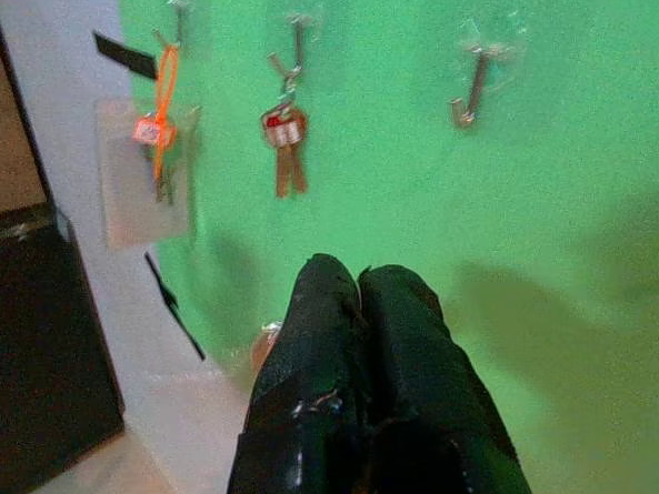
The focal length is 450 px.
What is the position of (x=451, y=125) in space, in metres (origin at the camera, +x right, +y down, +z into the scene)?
(0.041, -0.040, 0.150)

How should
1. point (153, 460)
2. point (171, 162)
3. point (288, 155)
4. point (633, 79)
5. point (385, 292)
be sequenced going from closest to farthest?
point (385, 292)
point (633, 79)
point (288, 155)
point (171, 162)
point (153, 460)

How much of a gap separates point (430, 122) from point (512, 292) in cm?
6.5

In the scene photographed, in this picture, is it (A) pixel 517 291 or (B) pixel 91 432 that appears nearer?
(A) pixel 517 291

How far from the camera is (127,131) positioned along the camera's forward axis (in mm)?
260

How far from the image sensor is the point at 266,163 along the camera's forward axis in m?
0.24

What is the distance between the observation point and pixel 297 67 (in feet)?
0.63

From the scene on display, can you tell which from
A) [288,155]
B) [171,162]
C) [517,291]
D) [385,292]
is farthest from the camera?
[171,162]

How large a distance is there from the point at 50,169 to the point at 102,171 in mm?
501

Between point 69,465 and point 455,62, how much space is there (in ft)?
3.48

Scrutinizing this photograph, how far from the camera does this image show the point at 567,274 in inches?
5.44

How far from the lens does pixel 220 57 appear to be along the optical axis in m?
0.23

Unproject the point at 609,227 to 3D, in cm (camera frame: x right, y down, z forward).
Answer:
(7.8, -0.6, 12.5)

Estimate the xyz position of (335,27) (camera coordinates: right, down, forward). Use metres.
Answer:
(0.002, -0.084, 0.170)

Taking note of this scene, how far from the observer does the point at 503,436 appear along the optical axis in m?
0.06

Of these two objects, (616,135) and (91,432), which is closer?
(616,135)

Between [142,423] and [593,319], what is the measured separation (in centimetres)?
89.6

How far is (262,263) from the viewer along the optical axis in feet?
0.90

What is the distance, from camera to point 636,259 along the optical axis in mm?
123

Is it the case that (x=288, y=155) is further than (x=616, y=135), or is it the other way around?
(x=288, y=155)

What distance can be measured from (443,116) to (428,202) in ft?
0.10

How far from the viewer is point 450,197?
6.23 inches

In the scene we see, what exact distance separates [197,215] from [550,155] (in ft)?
0.83
